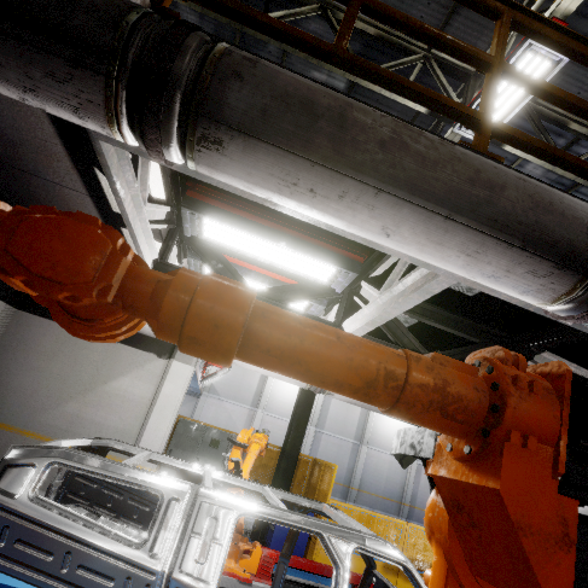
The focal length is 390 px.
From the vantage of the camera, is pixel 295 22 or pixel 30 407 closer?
pixel 295 22

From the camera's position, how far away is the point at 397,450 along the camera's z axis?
117 cm

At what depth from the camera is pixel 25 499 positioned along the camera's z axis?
89.2 inches

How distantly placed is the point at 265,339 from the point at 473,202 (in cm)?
117

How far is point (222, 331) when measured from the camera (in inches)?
29.8

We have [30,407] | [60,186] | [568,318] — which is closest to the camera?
[568,318]

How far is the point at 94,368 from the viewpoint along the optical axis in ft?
27.0

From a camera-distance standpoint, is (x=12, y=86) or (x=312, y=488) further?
(x=312, y=488)

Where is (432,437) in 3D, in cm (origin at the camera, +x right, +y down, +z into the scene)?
(37, 39, 101)

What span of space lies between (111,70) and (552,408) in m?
1.69

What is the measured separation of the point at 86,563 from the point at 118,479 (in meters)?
0.48

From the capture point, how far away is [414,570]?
2.82 m

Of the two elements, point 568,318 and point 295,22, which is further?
point 295,22

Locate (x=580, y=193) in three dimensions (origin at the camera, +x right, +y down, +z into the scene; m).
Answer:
(6.27, -2.16, 8.64)

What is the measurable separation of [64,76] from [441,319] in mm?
3914

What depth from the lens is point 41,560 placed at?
2.16 metres

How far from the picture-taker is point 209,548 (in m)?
2.41

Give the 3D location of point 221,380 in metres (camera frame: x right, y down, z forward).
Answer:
(-5.01, 6.11, 26.43)

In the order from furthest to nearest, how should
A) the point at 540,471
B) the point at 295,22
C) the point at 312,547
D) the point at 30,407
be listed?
the point at 312,547 → the point at 30,407 → the point at 295,22 → the point at 540,471

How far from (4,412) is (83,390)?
4.88 feet

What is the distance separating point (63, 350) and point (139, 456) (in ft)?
20.2

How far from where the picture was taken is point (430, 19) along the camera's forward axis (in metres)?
6.55

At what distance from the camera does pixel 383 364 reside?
2.70ft
